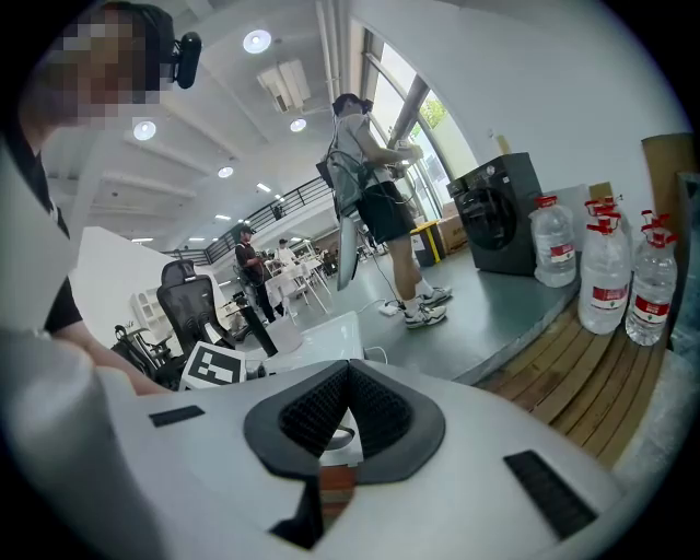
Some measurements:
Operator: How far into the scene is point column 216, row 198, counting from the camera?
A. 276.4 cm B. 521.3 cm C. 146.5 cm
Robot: B
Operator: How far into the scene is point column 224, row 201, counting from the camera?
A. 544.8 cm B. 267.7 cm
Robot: A
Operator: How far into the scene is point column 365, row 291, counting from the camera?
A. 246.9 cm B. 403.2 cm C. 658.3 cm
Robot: A
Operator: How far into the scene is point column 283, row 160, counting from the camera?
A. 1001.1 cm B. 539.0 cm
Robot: B
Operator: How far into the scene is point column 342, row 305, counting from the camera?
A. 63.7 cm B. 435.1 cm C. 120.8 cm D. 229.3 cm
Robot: D
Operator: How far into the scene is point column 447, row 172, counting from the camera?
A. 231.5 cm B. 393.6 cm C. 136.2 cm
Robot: A
